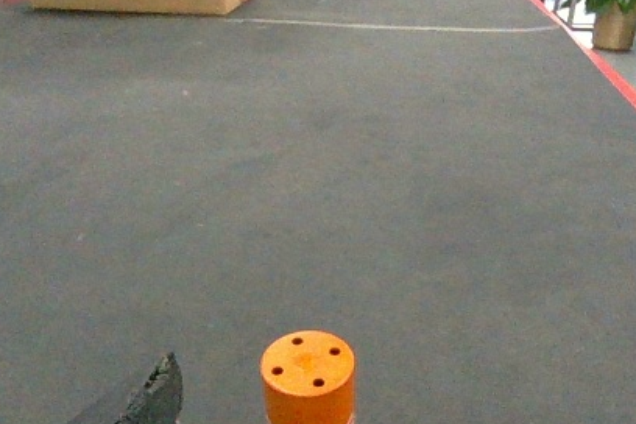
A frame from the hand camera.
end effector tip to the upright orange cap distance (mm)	200
